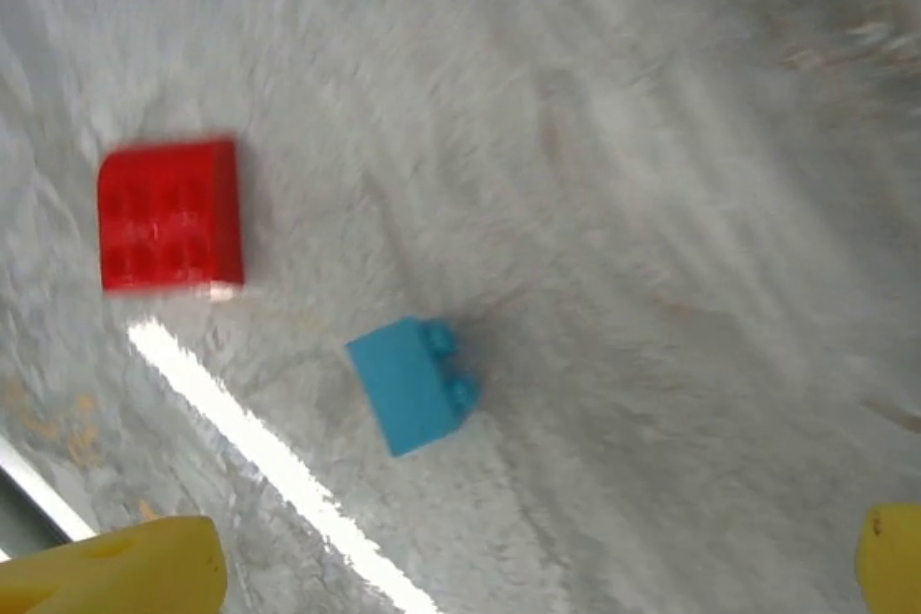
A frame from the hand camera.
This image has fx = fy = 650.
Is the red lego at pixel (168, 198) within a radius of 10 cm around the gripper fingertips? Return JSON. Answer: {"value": false}
